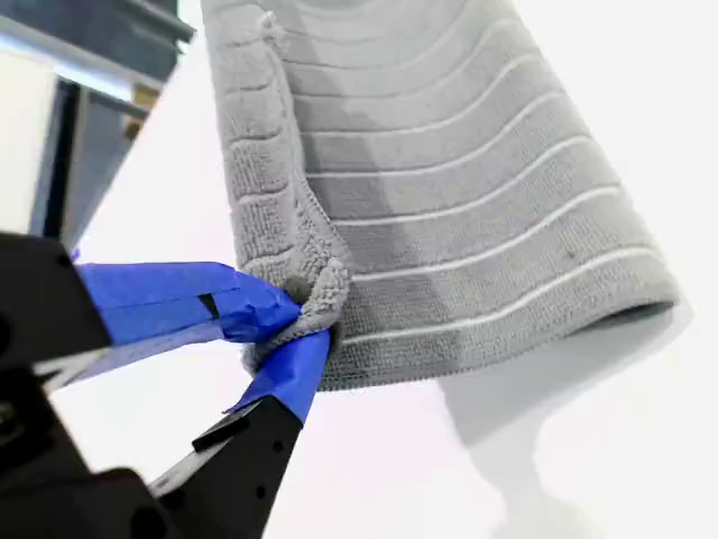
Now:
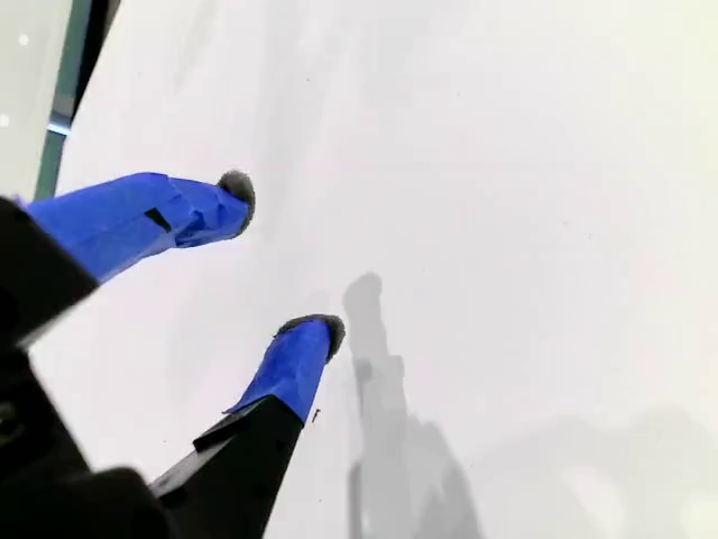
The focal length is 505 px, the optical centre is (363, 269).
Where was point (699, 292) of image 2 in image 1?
out of view
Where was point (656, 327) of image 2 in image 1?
out of view
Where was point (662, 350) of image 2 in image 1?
out of view
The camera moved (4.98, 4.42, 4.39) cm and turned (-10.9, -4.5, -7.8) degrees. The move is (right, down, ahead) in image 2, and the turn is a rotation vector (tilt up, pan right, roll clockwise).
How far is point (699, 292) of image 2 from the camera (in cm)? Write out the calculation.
Same point in image 1: out of view, so can't triangulate
Depth ≈ 9.7 cm
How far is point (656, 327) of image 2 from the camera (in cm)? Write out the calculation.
Same point in image 1: out of view, so can't triangulate
Depth ≈ 10.2 cm
